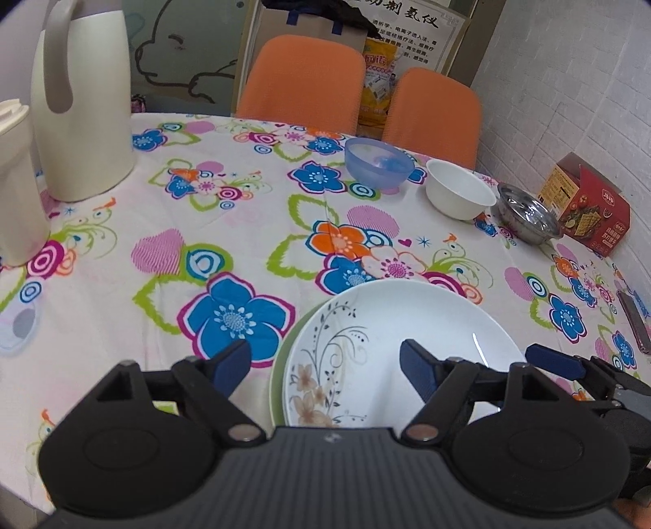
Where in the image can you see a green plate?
(279, 366)

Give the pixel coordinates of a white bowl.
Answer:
(460, 195)

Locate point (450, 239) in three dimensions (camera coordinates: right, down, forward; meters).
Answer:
(0.148, -0.040, 0.370)

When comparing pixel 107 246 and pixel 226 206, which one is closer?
pixel 107 246

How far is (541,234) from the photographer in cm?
39.9

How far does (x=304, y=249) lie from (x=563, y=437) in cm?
26.2

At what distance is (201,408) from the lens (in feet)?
0.22

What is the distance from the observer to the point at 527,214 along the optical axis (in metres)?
0.46

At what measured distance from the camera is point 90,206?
0.812 ft

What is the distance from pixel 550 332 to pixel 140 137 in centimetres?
63.8

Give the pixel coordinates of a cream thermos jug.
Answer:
(81,102)

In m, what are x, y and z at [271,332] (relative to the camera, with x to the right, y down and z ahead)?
(-0.048, 0.046, 0.218)

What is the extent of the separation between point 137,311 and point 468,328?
257 mm

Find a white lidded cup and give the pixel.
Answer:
(16, 182)

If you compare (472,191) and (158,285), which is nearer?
(158,285)

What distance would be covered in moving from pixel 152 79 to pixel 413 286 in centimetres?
163.5

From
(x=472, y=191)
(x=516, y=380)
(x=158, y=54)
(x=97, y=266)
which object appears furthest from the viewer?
(x=158, y=54)

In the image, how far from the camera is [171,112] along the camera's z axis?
1245 mm

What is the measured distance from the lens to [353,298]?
0.688 feet

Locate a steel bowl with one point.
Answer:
(527, 218)

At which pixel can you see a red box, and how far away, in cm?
(586,208), 47.9 cm

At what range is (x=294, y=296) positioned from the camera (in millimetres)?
246

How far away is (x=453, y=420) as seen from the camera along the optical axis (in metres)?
0.06
